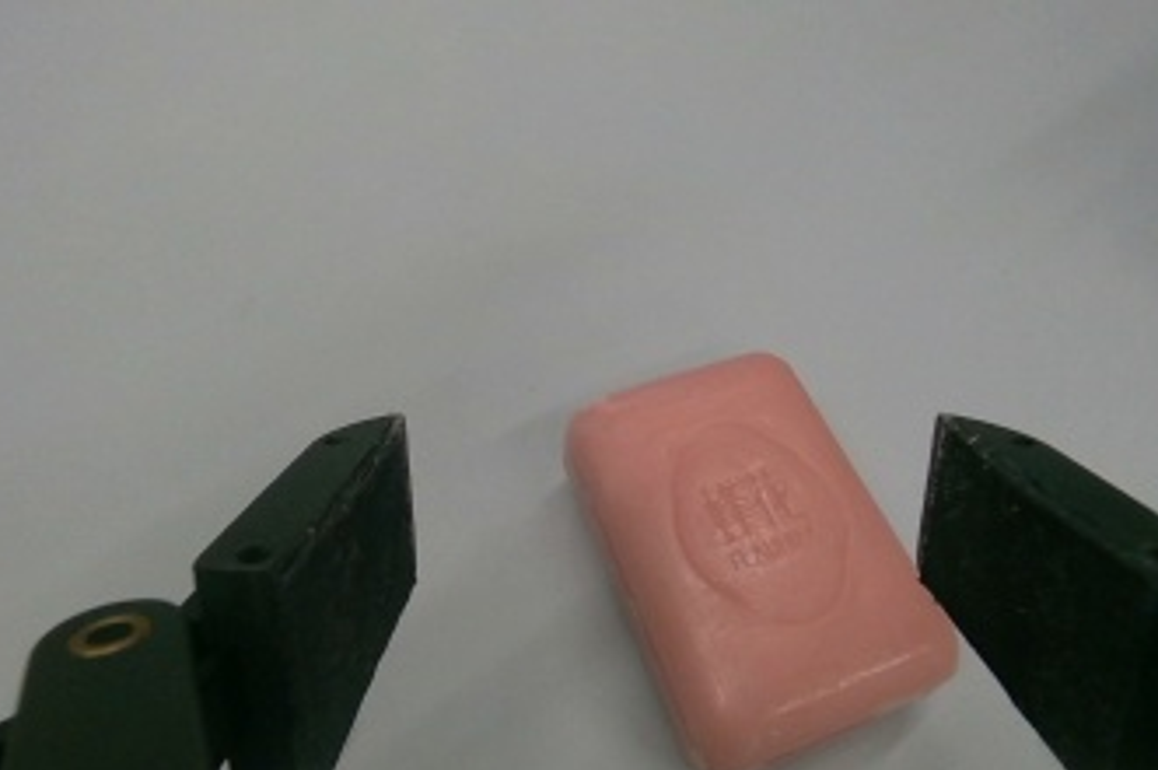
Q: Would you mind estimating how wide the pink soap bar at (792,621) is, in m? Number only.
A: 0.052
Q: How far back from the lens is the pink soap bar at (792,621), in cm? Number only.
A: 13.5
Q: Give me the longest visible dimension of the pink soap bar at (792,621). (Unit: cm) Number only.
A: 7.4
